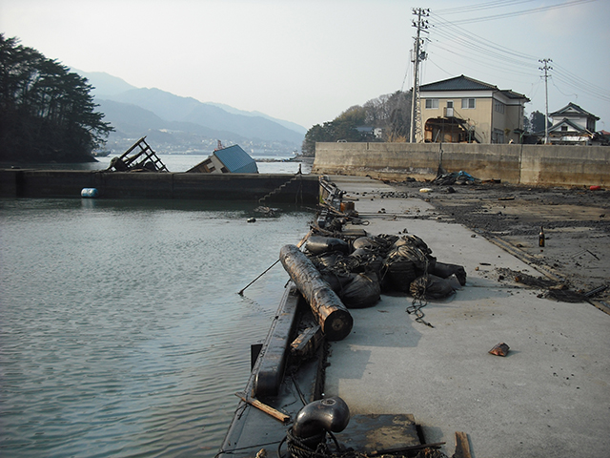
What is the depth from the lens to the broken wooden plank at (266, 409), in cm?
324.0
